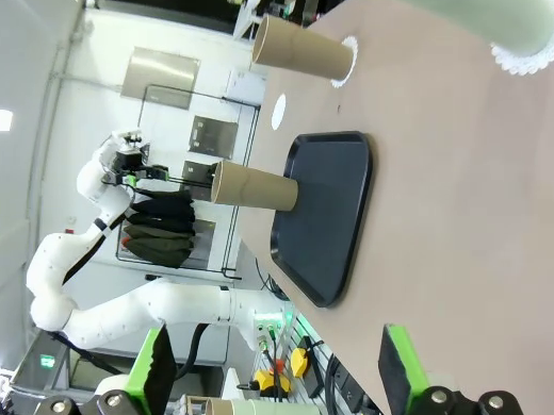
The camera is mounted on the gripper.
the point at (216,271) camera range ... 465 centimetres.
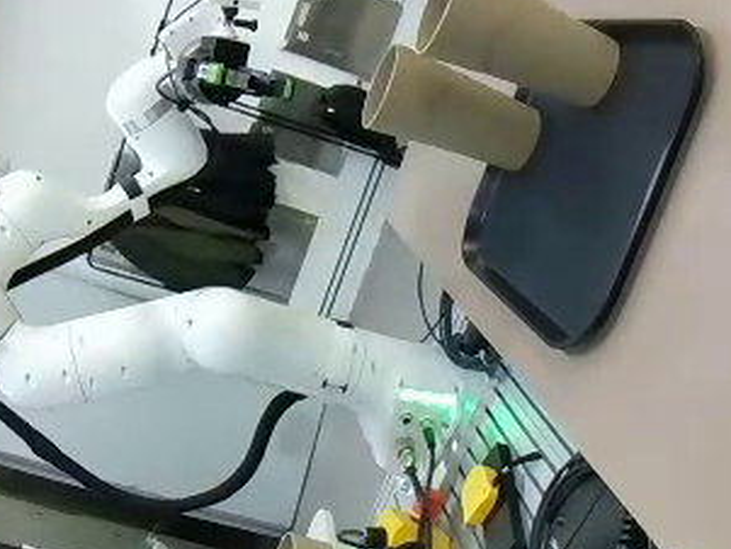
the point at (295,455) camera range ... 481 centimetres.
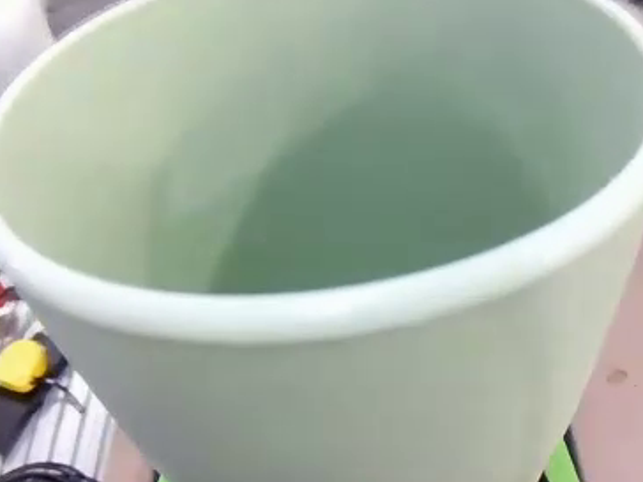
the point at (635,59) camera range ... 7 centimetres.
